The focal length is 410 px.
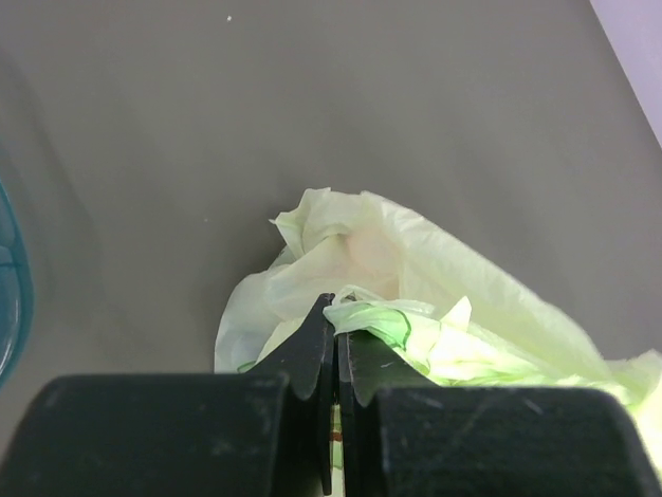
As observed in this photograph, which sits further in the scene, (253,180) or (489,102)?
(489,102)

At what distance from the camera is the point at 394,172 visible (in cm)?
41.5

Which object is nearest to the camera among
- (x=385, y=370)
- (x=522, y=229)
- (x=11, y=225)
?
(x=385, y=370)

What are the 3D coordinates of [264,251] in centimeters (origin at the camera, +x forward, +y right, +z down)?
(35.8, -5.7, 0.2)

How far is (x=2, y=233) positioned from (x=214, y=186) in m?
0.15

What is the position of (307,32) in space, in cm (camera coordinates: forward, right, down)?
(40.2, -2.3, -21.1)

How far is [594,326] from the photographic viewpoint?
1.597 ft

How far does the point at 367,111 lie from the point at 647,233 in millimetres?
426

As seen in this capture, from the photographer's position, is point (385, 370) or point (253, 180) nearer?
point (385, 370)

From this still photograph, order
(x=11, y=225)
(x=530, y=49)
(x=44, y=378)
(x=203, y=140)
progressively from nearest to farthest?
(x=11, y=225)
(x=44, y=378)
(x=203, y=140)
(x=530, y=49)

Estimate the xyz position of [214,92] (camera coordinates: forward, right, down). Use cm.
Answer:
(36.1, -10.2, -13.6)

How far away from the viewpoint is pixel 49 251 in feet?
0.99

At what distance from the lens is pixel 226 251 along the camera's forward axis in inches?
13.64

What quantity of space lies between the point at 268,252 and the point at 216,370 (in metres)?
0.10

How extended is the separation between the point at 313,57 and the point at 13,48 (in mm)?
242

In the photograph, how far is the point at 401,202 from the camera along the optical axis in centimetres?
41.3

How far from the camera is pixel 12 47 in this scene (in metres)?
0.31

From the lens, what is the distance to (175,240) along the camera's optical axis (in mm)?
333

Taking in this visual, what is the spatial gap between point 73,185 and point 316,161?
7.86 inches

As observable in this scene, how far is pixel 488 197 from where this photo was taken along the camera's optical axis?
0.45 meters

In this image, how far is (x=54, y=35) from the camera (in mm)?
322

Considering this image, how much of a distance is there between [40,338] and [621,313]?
1.993 feet

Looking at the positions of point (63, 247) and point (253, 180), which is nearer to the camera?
point (63, 247)
